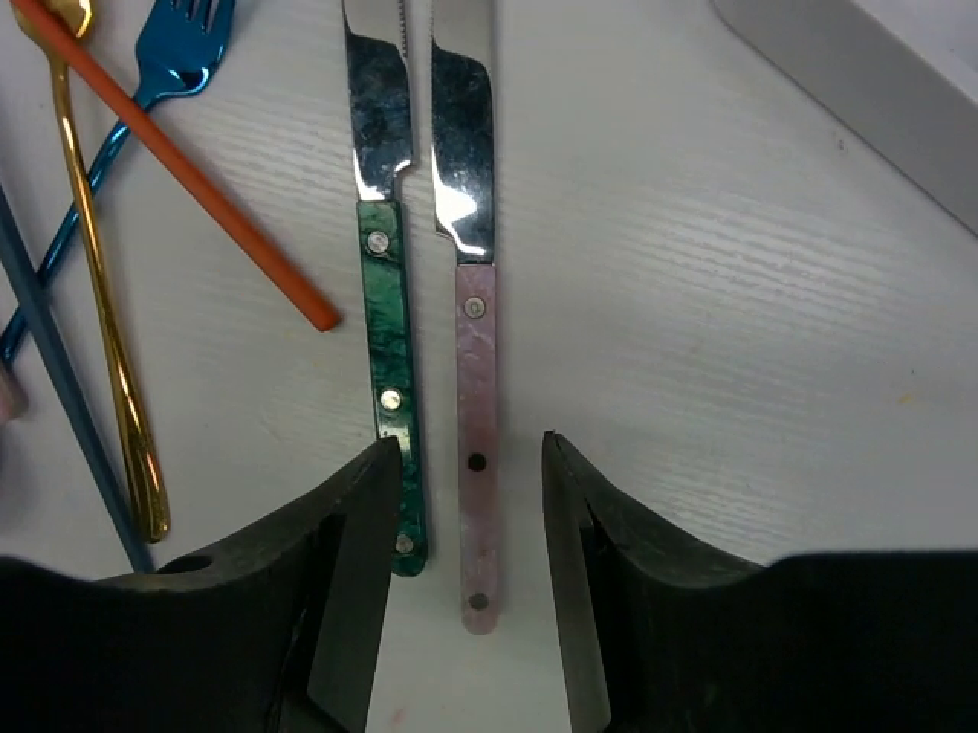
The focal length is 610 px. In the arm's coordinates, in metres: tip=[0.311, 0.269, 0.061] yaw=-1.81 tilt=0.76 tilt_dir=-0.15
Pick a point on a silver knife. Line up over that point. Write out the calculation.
Silver knife: pixel (463, 145)
Spot straight below the gripper: (485, 422)
Error right in the image ~ -0.004 m
Error up in the image ~ 0.080 m
Image right, in the arm's axes = (cos(yaw), sin(yaw)) = (cos(-1.81), sin(-1.81)) = (-0.237, -0.972)
Image up, in the arm's axes = (-sin(yaw), cos(yaw)) = (0.972, -0.237)
Move = error right * image right + error up * image up = -0.004 * (-0.237, -0.972) + 0.080 * (0.972, -0.237) = (0.079, -0.015) m
Target = tip + move = (0.311, 0.269) + (0.079, -0.015) = (0.390, 0.254) m
Distance to move = sqrt(0.079**2 + (-0.015)**2) = 0.080 m
Lined up before the move (within 0.02 m)? 0.080 >= 0.02, so no
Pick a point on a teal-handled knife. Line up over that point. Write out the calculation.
Teal-handled knife: pixel (375, 22)
Spot straight below the gripper: (485, 422)
Error right in the image ~ -0.029 m
Error up in the image ~ 0.114 m
Image right, in the arm's axes = (cos(yaw), sin(yaw)) = (cos(-1.81), sin(-1.81)) = (-0.237, -0.972)
Image up, in the arm's axes = (-sin(yaw), cos(yaw)) = (0.972, -0.237)
Move = error right * image right + error up * image up = -0.029 * (-0.237, -0.972) + 0.114 * (0.972, -0.237) = (0.118, 0.001) m
Target = tip + move = (0.311, 0.269) + (0.118, 0.001) = (0.429, 0.270) m
Distance to move = sqrt(0.118**2 + 0.001**2) = 0.118 m
Lined up before the move (within 0.02 m)? 0.118 >= 0.02, so no
